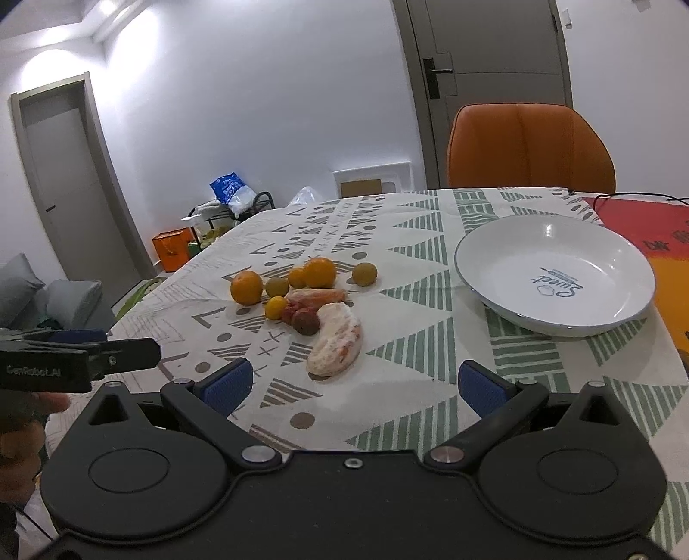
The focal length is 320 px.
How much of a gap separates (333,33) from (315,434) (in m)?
1.86

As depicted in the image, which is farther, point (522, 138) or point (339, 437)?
point (522, 138)

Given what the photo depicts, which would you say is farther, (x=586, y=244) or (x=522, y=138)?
(x=522, y=138)

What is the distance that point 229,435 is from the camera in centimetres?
6.2

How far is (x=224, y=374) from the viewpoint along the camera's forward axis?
0.11 metres

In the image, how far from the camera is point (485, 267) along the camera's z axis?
0.31 m

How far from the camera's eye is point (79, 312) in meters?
1.10

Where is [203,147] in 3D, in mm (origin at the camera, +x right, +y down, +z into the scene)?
(-1049, -951, 1920)

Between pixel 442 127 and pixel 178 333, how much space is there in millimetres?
1623

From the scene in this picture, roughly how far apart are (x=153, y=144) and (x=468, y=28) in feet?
7.54

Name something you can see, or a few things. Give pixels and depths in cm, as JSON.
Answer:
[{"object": "peeled pomelo segment", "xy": [336, 345], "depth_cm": 25.4}, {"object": "white bowl", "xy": [556, 276], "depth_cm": 28.3}]

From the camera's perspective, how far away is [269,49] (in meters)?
1.47

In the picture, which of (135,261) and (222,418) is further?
(135,261)

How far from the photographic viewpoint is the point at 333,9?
1.27 meters

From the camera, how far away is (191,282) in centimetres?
45.5

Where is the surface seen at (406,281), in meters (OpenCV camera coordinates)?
(0.056, -0.003, 0.342)

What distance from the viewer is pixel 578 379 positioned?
185 mm

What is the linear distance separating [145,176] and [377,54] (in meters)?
2.04
